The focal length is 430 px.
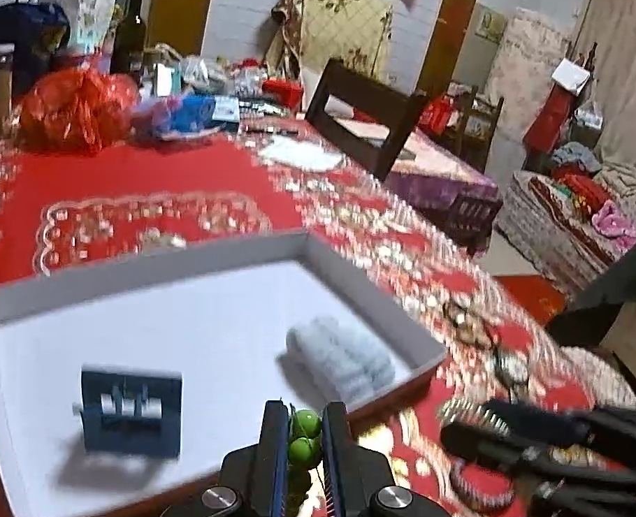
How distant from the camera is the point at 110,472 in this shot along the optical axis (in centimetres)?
21.7

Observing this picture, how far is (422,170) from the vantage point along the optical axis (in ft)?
6.957

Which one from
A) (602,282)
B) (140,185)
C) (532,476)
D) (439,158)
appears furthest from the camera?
(439,158)

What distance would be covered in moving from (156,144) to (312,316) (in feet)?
1.580

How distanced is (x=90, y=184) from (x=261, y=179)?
256 millimetres

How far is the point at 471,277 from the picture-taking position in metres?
0.558

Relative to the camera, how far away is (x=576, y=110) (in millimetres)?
2932

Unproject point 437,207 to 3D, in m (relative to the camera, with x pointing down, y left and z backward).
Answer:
(-0.276, -0.630, -2.209)

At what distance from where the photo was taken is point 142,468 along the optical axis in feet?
0.743

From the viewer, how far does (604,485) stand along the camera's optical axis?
117 mm

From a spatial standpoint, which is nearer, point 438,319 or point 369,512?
point 369,512

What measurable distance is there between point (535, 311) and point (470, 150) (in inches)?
69.70

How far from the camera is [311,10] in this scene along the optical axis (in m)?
2.570

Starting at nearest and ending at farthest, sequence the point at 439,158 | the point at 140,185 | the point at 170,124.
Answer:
1. the point at 140,185
2. the point at 170,124
3. the point at 439,158

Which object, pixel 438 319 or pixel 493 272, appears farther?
pixel 493 272

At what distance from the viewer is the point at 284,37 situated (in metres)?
2.611

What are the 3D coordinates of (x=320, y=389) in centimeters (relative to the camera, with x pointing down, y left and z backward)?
(9.8, -0.2, -31.4)

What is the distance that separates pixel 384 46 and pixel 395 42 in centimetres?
20.3

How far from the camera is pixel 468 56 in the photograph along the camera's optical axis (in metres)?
3.366

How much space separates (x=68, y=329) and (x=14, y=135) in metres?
0.572

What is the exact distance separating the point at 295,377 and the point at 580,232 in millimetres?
2654

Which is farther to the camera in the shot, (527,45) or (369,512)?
(527,45)

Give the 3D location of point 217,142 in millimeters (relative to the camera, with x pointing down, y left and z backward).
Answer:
(-217, 183, -764)
